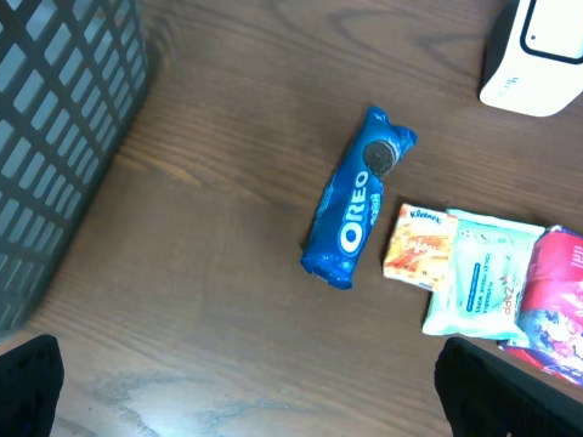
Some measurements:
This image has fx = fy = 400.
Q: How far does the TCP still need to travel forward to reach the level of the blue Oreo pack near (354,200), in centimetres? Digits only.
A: 28.1
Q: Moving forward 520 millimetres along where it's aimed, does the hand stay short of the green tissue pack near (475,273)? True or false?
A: false
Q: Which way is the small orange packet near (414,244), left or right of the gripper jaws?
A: right
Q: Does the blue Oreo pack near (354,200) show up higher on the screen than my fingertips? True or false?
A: true
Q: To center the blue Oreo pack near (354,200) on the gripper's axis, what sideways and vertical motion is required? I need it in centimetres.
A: 10.4 to the right; 8.1 down
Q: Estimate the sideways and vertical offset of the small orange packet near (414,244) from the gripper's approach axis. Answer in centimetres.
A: 15.8 to the right; 11.3 down
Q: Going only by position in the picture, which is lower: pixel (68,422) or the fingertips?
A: pixel (68,422)
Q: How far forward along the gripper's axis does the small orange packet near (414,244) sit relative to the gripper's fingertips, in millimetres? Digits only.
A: 252
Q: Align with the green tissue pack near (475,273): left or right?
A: right
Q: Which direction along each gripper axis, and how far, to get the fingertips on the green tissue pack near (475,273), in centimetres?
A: 20.7 to the right; 12.9 down; 22.7 forward
